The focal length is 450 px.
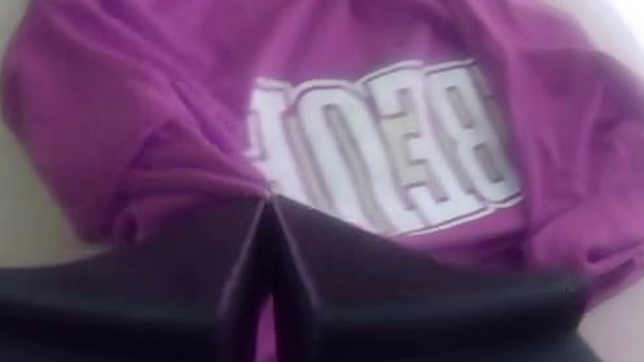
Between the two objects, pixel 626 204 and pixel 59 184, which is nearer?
pixel 59 184

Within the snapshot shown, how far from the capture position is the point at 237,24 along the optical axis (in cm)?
20.7

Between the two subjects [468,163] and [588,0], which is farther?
[588,0]

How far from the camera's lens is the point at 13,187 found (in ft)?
0.515

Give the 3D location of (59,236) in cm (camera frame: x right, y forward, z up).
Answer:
(-10.2, 15.8, -2.6)

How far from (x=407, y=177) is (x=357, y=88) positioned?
5.0 centimetres

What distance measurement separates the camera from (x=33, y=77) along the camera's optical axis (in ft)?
0.458

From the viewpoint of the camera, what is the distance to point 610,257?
20.0cm

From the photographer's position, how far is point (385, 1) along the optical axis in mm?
236

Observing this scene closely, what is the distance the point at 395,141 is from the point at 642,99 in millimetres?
189

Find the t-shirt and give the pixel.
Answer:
[166,50]

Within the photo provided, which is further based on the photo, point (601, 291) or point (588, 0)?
point (588, 0)

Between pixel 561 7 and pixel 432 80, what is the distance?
186 mm

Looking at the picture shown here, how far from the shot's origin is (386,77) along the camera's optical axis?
0.226 meters

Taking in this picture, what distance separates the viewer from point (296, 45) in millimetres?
216

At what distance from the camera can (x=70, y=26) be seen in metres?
0.145

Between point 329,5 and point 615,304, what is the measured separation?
0.247 meters

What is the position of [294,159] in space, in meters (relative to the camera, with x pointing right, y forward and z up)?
(-0.012, 0.194, 0.009)
